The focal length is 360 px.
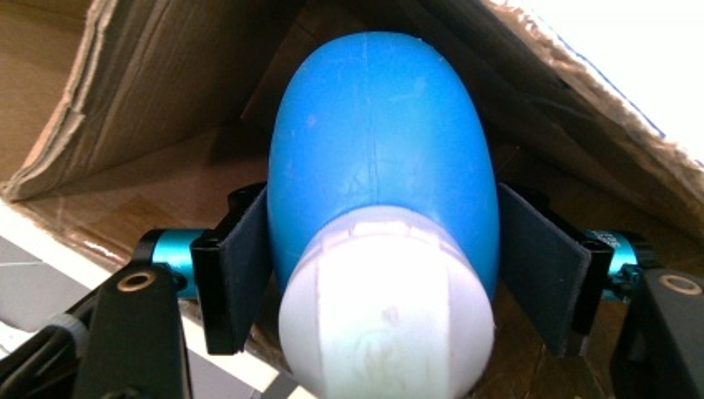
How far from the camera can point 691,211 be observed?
0.09m

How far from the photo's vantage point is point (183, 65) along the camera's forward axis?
4.38 inches

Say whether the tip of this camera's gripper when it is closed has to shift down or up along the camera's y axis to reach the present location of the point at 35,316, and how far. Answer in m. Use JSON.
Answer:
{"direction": "down", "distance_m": 0.090}

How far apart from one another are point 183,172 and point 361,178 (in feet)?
0.29

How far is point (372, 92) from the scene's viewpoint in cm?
7.7

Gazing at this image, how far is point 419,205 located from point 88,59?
0.239ft

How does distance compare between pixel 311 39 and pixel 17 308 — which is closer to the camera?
pixel 311 39

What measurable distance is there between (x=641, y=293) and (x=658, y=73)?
8.59 inches

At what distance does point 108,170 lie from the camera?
107 millimetres

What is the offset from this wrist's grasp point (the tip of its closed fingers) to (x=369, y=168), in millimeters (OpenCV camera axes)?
(-6, -14, -43)

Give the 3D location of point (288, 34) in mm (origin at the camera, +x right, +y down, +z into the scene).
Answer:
(-38, -98, 213)

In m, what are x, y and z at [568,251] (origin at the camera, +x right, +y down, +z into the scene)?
(0.044, 0.010, 0.072)

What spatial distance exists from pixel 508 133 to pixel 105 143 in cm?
20.2

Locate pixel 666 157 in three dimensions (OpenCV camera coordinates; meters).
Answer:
(0.065, -0.009, 0.074)

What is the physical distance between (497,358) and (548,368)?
18 millimetres

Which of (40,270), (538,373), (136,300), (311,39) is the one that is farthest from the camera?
(40,270)

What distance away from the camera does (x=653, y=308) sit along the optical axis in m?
0.06

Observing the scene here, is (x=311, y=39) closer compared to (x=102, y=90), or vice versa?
(x=102, y=90)

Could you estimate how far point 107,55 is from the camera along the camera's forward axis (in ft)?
0.25

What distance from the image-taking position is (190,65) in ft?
0.38

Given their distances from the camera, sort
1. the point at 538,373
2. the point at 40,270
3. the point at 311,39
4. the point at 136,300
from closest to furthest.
the point at 136,300
the point at 538,373
the point at 311,39
the point at 40,270

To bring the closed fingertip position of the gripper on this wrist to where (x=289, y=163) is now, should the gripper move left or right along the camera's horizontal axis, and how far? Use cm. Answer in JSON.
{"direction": "left", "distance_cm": 2.3}

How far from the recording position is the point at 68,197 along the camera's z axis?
0.295 feet

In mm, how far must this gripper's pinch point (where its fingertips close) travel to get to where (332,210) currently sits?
45

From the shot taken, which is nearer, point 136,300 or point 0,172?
point 136,300

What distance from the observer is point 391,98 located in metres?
0.08

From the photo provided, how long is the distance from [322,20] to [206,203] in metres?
0.14
